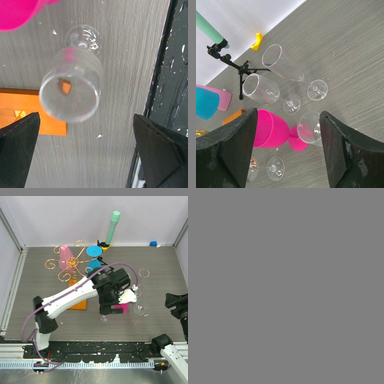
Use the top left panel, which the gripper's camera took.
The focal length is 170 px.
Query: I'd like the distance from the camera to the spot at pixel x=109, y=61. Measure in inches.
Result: The spot at pixel x=109, y=61 sits about 13.1in away.
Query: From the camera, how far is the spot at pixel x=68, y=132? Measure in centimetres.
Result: The spot at pixel x=68, y=132 sits about 44.7cm away.
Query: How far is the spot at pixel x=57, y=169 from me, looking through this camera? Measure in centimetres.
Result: I'd say 54.8cm.
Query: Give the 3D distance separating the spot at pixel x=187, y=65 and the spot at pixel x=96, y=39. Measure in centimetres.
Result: 18.3cm or so.
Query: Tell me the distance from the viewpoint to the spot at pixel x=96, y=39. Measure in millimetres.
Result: 307mm or so.
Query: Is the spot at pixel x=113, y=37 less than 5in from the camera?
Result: No.
